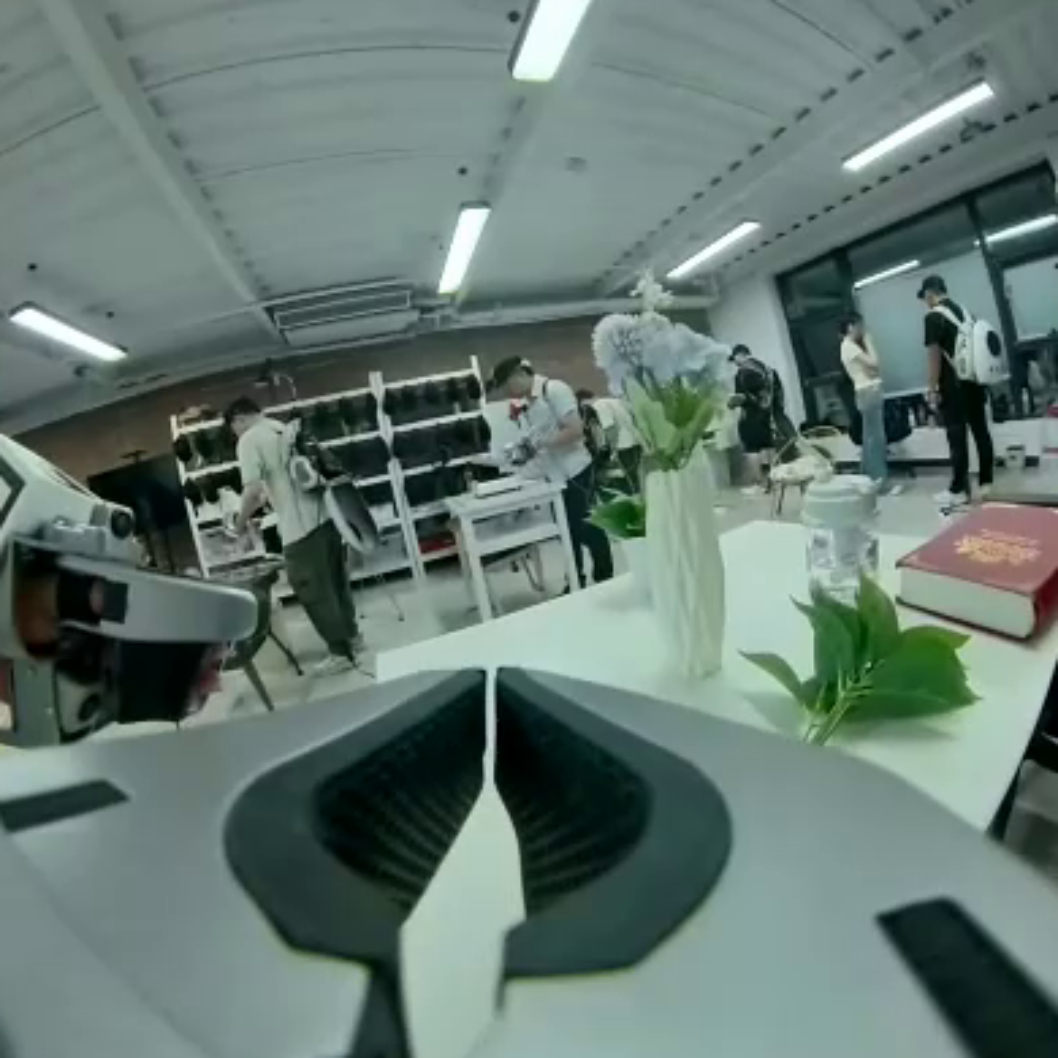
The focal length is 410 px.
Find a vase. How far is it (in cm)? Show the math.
Pixel: (687, 595)
Edges: (652, 570), (723, 565)
Span in the image = sqrt((723 - 652)^2 + (570 - 565)^2) = 71 px
True span: about 6.7 cm
Depth = focal length * true span / span in the image = 410 * 6.7 / 71 = 38.7 cm
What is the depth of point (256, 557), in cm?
350.1
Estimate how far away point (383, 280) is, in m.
3.654
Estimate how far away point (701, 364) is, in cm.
33.7
